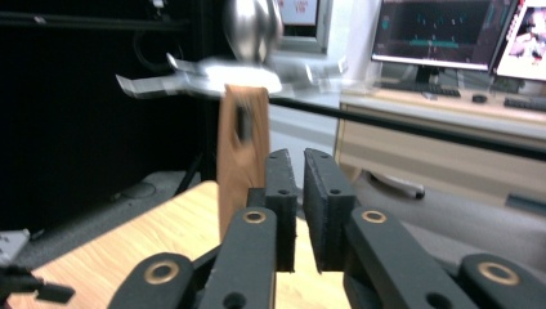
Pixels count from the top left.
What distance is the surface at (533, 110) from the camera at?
121.8 centimetres.

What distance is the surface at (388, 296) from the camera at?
5.3 centimetres.

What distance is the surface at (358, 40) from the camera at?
148.9 centimetres.

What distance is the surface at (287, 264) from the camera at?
8.3 centimetres.

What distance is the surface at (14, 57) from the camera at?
105.8 centimetres.

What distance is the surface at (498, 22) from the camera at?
132.8 centimetres.

